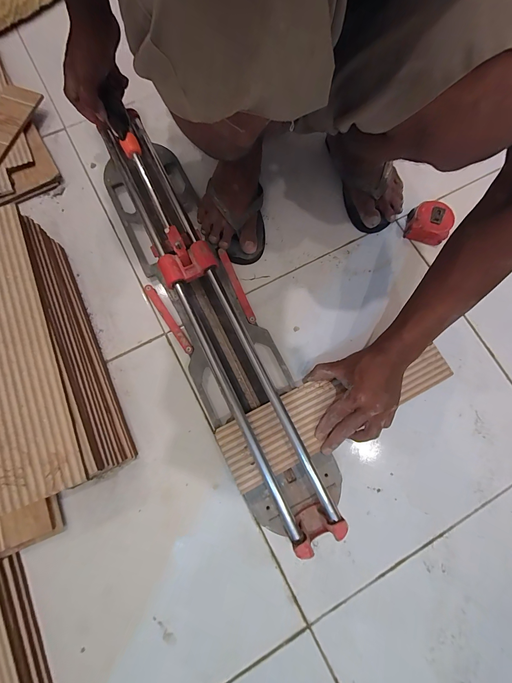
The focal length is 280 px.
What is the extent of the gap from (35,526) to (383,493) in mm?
523

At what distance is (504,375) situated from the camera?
496 mm

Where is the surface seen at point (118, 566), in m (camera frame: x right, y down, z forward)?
(-0.204, 0.334, 0.416)

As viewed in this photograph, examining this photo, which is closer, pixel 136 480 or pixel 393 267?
pixel 136 480

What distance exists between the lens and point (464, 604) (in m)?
0.421

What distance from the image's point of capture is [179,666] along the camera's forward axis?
1.286 ft

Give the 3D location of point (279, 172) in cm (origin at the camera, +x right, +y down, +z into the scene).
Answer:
(4.8, -35.1, 58.1)

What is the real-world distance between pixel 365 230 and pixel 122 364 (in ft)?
1.692

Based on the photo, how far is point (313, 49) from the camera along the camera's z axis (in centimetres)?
17.0

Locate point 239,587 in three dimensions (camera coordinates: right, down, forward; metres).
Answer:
(-0.024, 0.370, 0.421)

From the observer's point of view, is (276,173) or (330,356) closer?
(330,356)

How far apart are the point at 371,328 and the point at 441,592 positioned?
419 mm

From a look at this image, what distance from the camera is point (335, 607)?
41.4 centimetres

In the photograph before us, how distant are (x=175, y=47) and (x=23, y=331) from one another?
1.181 ft

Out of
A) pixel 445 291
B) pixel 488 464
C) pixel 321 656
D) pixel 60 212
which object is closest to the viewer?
pixel 445 291

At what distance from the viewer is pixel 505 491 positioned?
1.492 feet

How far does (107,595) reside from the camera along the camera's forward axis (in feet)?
1.340

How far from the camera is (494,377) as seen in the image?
0.493 m

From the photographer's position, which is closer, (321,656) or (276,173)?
(321,656)

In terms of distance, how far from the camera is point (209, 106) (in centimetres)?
19.0

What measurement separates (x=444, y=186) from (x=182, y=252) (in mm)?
553

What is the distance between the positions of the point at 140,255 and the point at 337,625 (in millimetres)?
663

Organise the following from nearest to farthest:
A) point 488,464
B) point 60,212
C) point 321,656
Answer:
point 321,656 → point 488,464 → point 60,212
